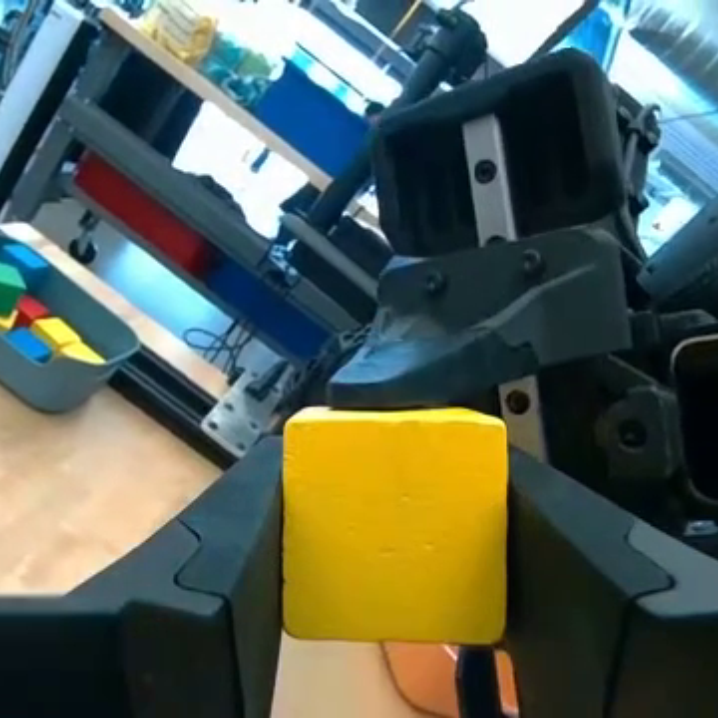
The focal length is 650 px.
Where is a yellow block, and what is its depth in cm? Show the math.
Pixel: (395, 525)
Endpoints: (394, 411), (394, 641)
Size in pixels = 641 - 411 = 230 px
True size ≈ 3.1 cm
Depth = focal length * true size / size in pixels = 650 * 3.1 / 230 = 8.8 cm
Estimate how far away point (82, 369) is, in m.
0.475
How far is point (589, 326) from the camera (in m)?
0.140
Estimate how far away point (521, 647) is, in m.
0.084
